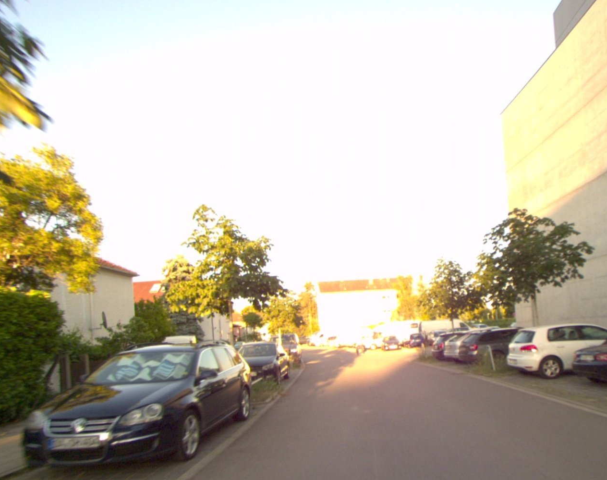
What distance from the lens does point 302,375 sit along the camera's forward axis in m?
18.8

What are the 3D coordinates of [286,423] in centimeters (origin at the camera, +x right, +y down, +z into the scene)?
(-31, 344, 790)

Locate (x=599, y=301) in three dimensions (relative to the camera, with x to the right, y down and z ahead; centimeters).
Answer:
(1337, 259, 1776)

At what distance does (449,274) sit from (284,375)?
40.0ft

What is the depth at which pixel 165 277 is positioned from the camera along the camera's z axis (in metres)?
44.2

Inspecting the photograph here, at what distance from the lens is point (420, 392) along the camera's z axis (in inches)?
429

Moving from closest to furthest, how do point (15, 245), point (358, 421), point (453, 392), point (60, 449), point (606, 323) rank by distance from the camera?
point (60, 449) < point (358, 421) < point (453, 392) < point (15, 245) < point (606, 323)

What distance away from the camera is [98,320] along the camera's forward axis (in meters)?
23.0

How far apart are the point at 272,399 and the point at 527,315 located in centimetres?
2008

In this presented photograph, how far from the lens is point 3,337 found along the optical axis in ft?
28.0

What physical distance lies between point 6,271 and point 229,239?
200 inches

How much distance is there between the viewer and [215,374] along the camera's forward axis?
687 centimetres

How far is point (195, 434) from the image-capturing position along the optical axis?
5.55 m

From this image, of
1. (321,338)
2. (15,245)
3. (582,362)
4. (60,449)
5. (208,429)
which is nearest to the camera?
(60,449)

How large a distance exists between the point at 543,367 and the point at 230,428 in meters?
8.25

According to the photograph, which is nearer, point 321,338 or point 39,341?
point 39,341

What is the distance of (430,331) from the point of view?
43999mm

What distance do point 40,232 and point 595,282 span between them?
2045 centimetres

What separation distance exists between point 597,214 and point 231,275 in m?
16.6

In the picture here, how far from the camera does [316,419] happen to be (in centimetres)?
818

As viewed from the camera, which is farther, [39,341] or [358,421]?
[39,341]

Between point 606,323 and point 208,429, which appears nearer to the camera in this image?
point 208,429

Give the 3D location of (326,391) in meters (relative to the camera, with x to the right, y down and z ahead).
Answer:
(0.72, 4.43, 12.35)
